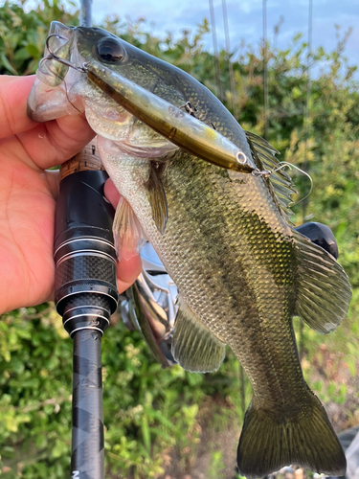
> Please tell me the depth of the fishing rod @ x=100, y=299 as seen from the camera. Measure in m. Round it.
0.18 metres.
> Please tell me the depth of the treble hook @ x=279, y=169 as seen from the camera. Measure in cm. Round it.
19 centimetres.
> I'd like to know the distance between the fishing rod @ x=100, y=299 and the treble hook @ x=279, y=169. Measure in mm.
93 millimetres.
